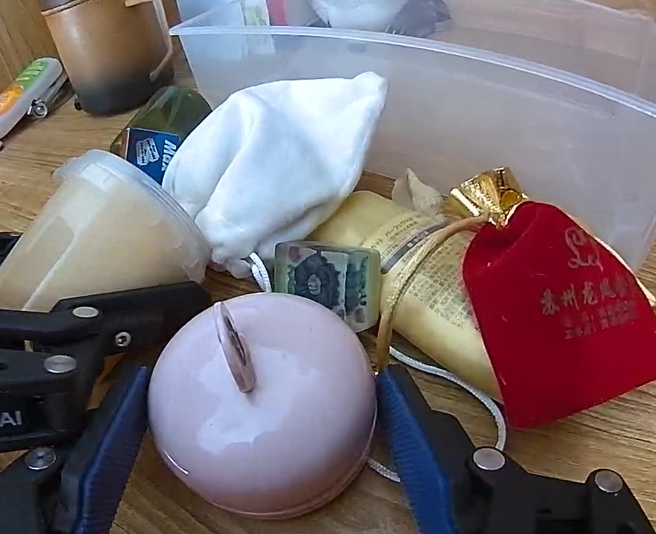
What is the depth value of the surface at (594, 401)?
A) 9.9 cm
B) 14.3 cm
A
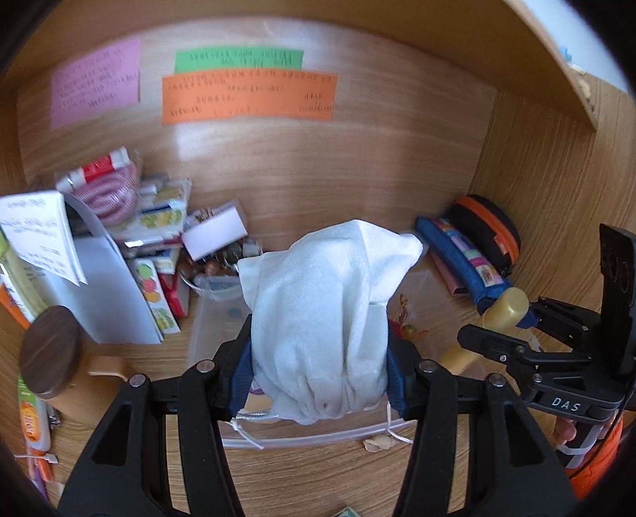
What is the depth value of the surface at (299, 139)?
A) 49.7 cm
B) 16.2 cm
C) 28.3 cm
C
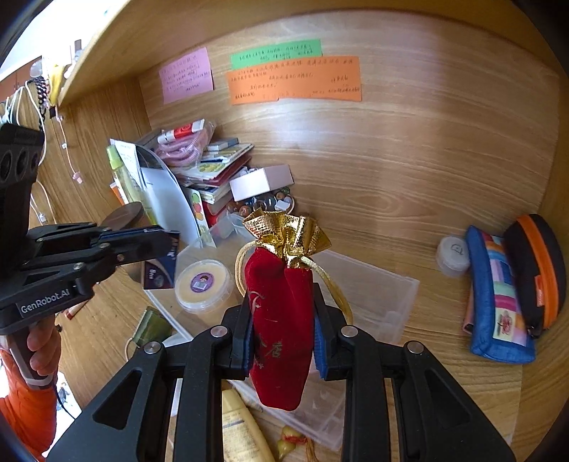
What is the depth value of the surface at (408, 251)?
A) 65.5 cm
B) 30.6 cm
B
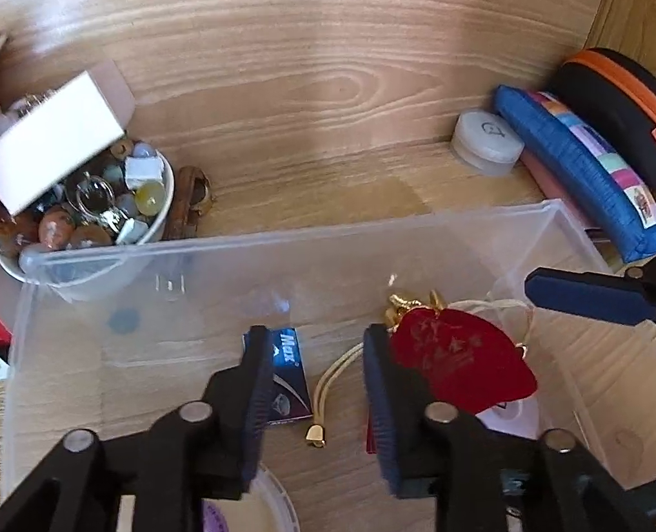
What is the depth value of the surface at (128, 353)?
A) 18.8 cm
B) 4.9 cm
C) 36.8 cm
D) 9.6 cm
A
